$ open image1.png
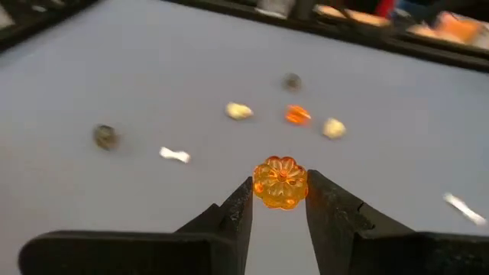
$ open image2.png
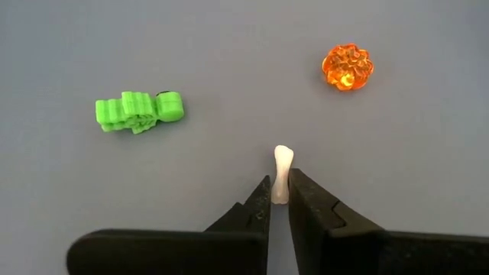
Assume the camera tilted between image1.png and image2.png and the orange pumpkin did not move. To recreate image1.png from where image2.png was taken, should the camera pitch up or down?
up
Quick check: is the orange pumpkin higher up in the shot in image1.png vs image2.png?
no
